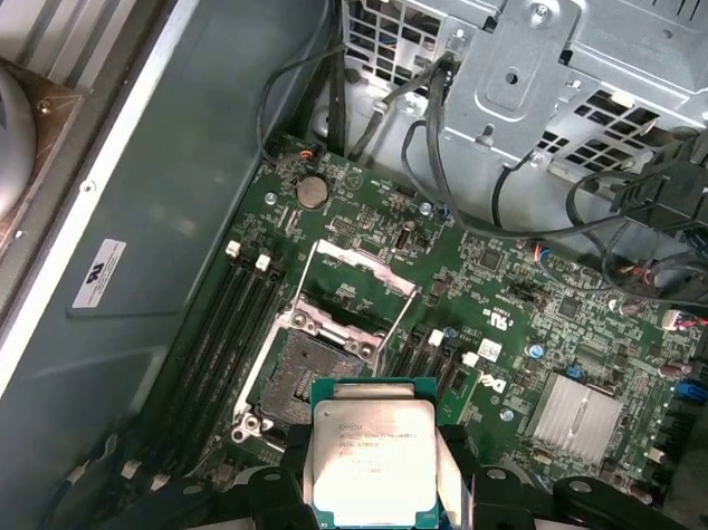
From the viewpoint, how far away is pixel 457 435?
146 mm

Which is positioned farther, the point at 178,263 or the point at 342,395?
the point at 178,263

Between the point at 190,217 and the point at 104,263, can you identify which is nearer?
the point at 104,263

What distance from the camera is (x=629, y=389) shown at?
0.913 ft

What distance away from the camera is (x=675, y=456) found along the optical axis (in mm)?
270

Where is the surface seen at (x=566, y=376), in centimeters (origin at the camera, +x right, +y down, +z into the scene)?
(13.5, 7.1, 27.9)

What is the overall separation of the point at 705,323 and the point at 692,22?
0.176 metres

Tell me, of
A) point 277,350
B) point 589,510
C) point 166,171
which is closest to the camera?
point 589,510

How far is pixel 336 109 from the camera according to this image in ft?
0.994

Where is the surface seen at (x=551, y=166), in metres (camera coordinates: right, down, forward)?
(0.135, -0.068, 0.305)

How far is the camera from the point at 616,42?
21.2cm

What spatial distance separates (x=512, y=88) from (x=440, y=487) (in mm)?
177

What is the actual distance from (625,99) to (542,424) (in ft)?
0.614

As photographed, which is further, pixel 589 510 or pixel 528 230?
pixel 528 230

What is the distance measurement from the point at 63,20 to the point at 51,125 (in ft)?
0.287

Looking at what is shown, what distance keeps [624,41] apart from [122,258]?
0.827 feet

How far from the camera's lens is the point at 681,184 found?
0.213 meters

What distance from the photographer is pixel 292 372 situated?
0.278m

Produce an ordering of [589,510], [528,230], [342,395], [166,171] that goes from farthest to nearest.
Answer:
[528,230] > [166,171] > [342,395] > [589,510]

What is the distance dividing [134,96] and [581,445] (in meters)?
0.295

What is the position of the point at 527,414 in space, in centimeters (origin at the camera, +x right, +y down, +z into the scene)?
(10.9, 9.4, 27.8)

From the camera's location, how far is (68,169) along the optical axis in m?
0.138

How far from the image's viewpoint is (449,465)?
0.136 meters
